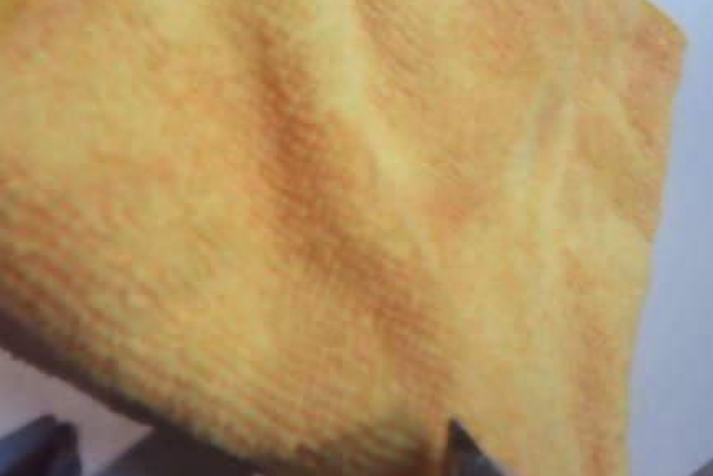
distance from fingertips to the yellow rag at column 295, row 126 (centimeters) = 4.6
